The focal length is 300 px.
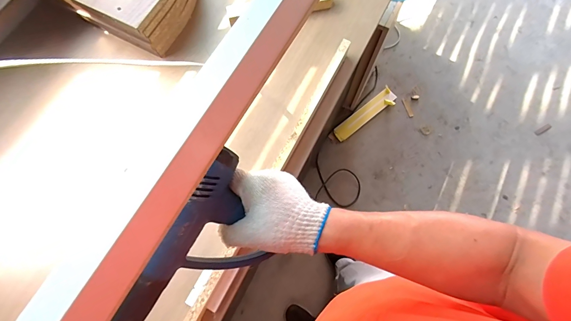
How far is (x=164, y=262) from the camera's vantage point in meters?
0.302

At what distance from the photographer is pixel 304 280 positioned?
127.5 centimetres

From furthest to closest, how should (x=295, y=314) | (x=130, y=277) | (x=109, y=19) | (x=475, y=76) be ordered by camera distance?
(x=475, y=76) → (x=295, y=314) → (x=109, y=19) → (x=130, y=277)

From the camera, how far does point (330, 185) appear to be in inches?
56.74

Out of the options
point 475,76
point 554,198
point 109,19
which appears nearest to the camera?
point 109,19

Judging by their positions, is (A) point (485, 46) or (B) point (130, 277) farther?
(A) point (485, 46)

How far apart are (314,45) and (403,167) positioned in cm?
95.6

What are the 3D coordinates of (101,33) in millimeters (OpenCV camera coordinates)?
(-459, -317, 754)

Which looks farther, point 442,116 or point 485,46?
point 485,46

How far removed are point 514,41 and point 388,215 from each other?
2.055m

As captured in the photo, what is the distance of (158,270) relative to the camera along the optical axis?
29.8 centimetres

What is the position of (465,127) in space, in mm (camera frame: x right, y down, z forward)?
(922, -170, 1549)

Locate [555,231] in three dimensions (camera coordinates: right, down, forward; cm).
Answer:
(124.5, 32.5, 139.1)

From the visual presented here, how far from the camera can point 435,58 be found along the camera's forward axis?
1.711 m

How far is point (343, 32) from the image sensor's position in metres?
0.755

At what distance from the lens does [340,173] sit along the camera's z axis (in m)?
1.442

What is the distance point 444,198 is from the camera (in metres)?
1.448

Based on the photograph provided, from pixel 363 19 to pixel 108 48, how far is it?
0.645 meters

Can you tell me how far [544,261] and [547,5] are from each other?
8.131 feet

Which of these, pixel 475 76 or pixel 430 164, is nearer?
pixel 430 164

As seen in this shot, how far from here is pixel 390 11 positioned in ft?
3.364

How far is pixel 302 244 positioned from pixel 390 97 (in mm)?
1428

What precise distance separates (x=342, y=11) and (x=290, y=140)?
0.407 meters
